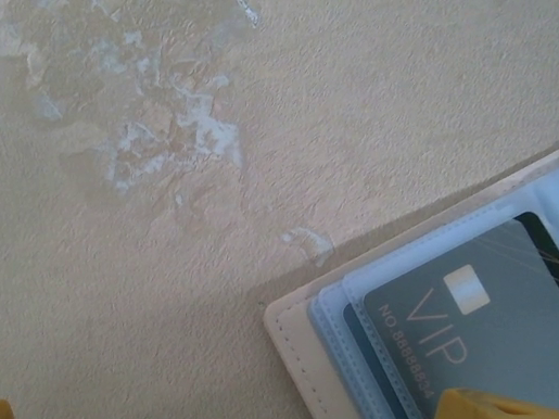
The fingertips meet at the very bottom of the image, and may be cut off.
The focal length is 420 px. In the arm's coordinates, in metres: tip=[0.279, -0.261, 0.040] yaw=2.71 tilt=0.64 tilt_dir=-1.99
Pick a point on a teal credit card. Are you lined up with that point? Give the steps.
Teal credit card: pixel (475, 319)
Where the gripper would land if lowered vertically: (220, 397)
Error right in the picture ≈ 0.064 m
Error up in the picture ≈ 0.021 m
Picture right, in the arm's axes = (cos(yaw), sin(yaw)) = (cos(2.71), sin(2.71)) = (-0.908, 0.418)
Picture up, in the arm's axes = (-sin(yaw), cos(yaw)) = (-0.418, -0.908)
Move = error right × picture right + error up × picture up = 0.064 × (-0.908, 0.418) + 0.021 × (-0.418, -0.908) = (-0.067, 0.008) m
Target = tip + move = (0.279, -0.261) + (-0.067, 0.008) = (0.212, -0.253) m
Distance to move = √((-0.067)² + 0.008²) = 0.067 m
Lined up (within 0.02 m)? 0.067 ≥ 0.02, so no
